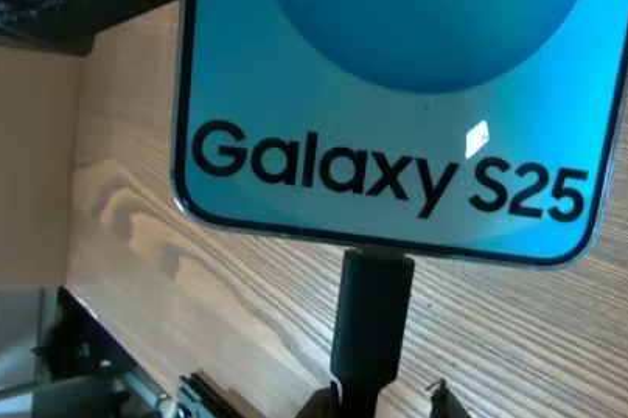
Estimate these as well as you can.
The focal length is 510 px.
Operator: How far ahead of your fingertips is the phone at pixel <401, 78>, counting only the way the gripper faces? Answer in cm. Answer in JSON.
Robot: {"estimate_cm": 0.9}
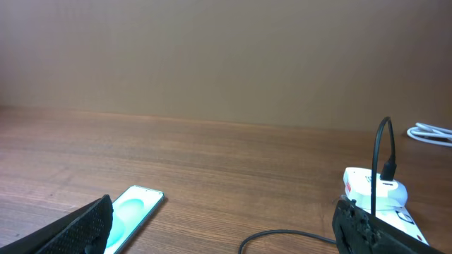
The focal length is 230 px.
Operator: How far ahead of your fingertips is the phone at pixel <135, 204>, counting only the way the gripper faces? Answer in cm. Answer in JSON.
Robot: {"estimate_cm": 19.7}
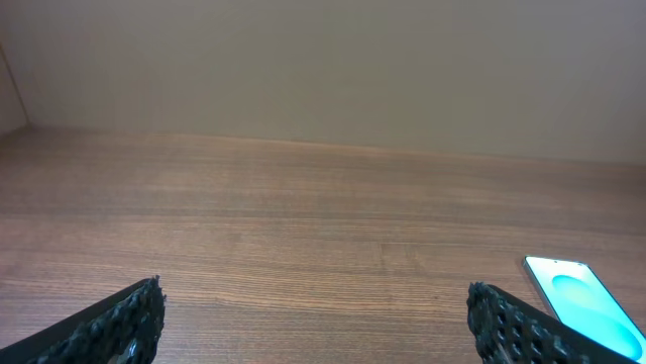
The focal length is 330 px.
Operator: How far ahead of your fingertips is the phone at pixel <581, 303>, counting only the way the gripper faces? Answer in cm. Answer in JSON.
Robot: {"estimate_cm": 16.5}
